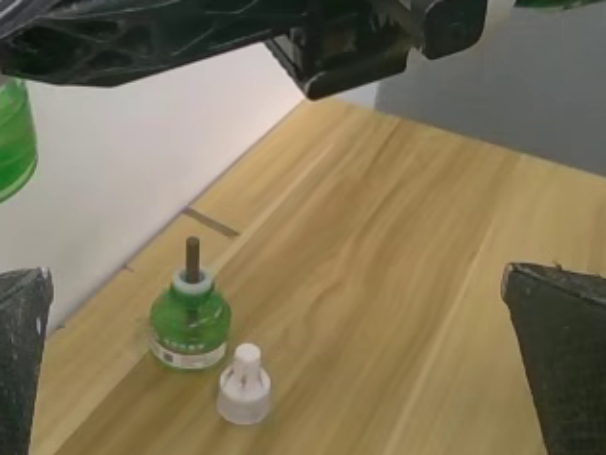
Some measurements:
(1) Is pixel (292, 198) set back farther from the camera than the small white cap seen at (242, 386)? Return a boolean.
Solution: True
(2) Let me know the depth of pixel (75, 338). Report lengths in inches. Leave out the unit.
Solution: 16.4
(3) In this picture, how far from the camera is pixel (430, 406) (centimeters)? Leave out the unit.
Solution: 41.0
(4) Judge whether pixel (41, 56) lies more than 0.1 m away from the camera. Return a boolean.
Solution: True
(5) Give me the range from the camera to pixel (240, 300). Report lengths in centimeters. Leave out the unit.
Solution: 45.9
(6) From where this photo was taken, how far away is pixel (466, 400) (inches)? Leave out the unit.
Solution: 16.4
